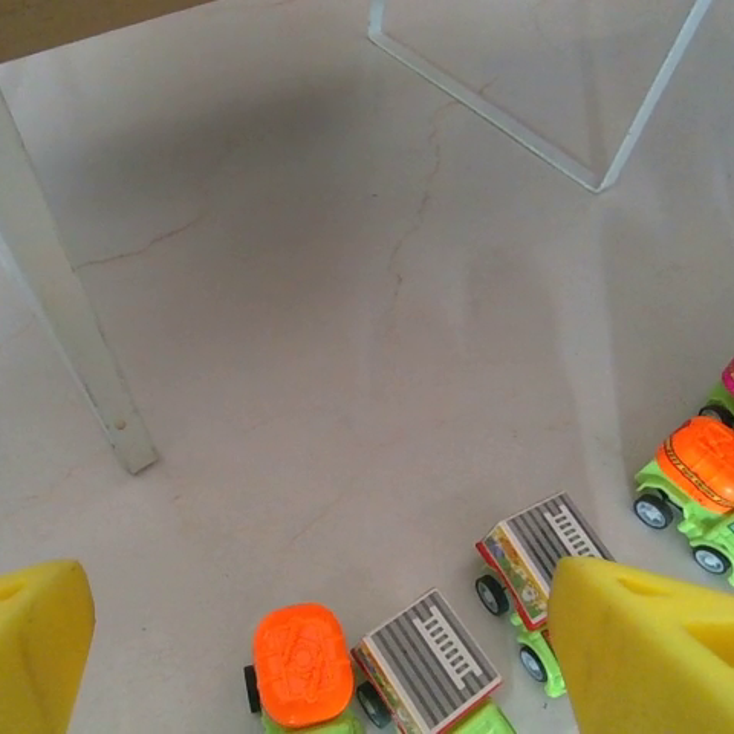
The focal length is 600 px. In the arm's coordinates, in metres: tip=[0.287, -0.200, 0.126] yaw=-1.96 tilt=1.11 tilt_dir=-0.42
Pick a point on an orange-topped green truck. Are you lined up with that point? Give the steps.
Orange-topped green truck: at (300, 667)
Spot straight below the gripper: (304, 683)
Gap right in the image ≈ -0.001 m
Gap up in the image ≈ 0.004 m
Image right, in the arm's axes = (cos(yaw), sin(yaw)) = (cos(-1.96), sin(-1.96)) = (-0.379, -0.925)
Image up, in the arm's axes = (-sin(yaw), cos(yaw)) = (0.925, -0.379)
Move = gap right · image right + gap up · image up = -0.001 · (-0.379, -0.925) + 0.004 · (0.925, -0.379) = (0.004, -0.001) m
Goal = tip + move = (0.287, -0.200) + (0.004, -0.001) = (0.291, -0.201) m
Distance to move = √(0.004² + (-0.001)²) = 0.004 m
Lined up (within 0.02 m)? 0.004 < 0.02, so yes
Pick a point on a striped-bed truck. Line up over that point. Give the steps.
Striped-bed truck: at (431, 658)
Spot straight below the gripper: (304, 683)
Gap right in the image ≈ 0.033 m
Gap up in the image ≈ 0.006 m
Image right, in the arm's axes = (cos(yaw), sin(yaw)) = (cos(-1.96), sin(-1.96)) = (-0.379, -0.925)
Image up, in the arm's axes = (-sin(yaw), cos(yaw)) = (0.925, -0.379)
Move = gap right · image right + gap up · image up = 0.033 · (-0.379, -0.925) + 0.006 · (0.925, -0.379) = (-0.007, -0.033) m
Goal = tip + move = (0.287, -0.200) + (-0.007, -0.033) = (0.280, -0.233) m
Distance to move = √((-0.007)² + (-0.033)²) = 0.034 m
Already lined up (within 0.02 m)? 0.034 ≥ 0.02, so no
